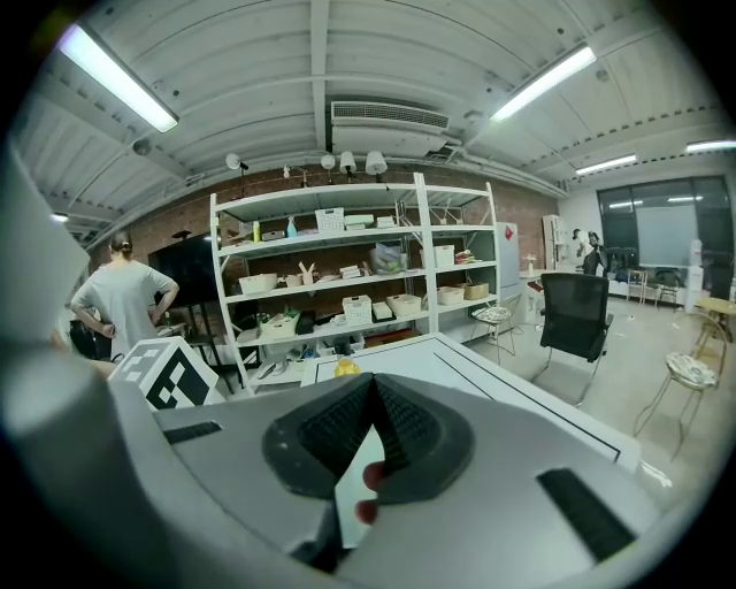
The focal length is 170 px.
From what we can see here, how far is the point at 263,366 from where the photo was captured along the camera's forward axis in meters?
1.767

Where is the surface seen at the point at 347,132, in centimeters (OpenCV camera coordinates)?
(-24.9, -173.3, 150.6)

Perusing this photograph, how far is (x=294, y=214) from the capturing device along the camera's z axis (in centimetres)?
193.4

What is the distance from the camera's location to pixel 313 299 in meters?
2.128

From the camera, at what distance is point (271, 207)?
157.0 centimetres

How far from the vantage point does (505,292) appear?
2048mm

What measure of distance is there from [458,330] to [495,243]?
1.243 metres

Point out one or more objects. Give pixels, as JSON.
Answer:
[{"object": "person", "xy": [121, 305]}]

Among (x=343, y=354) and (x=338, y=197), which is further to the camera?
(x=338, y=197)

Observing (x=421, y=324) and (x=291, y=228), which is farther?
(x=421, y=324)

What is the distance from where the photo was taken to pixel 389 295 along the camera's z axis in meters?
2.326

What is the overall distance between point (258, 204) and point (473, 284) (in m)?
2.622

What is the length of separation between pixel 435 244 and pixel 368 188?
4.352 feet

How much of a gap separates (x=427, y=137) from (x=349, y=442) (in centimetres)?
256.5

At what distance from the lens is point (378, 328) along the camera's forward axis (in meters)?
2.324

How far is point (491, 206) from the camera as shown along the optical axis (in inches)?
69.42

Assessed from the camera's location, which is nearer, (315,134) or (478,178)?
(315,134)

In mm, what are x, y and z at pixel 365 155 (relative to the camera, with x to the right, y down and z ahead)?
(-70, -1727, 1892)
